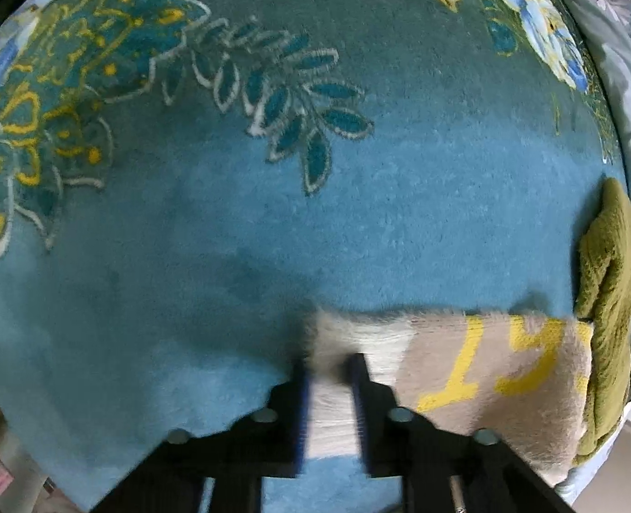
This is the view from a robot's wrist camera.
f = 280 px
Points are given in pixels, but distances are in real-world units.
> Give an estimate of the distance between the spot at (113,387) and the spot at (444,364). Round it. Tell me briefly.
~6 inches
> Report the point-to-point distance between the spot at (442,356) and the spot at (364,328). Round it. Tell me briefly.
Straight line: 2 inches.
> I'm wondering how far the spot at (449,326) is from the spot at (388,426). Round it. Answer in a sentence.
They're about 3 inches apart.
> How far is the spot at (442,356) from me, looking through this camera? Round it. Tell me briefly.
Depth: 5 inches.
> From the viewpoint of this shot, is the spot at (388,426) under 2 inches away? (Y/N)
N
